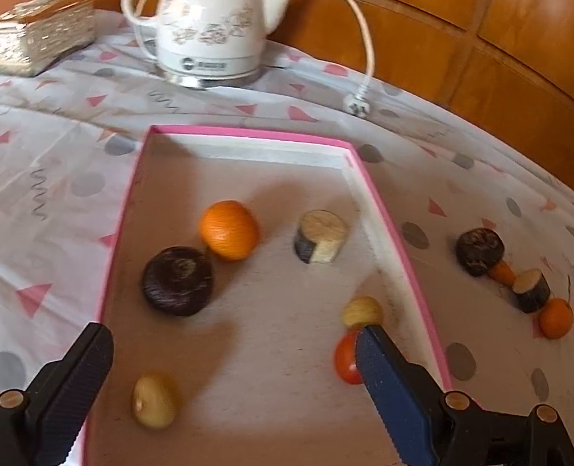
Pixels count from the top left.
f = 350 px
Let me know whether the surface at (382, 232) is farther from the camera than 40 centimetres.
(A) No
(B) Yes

A

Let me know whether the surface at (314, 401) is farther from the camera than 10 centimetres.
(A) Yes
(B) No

A

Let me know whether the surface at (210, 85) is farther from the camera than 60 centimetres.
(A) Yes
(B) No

B

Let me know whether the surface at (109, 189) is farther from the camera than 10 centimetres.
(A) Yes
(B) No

A

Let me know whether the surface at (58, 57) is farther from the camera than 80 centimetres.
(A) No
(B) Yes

A

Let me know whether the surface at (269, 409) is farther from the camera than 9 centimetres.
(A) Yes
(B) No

A

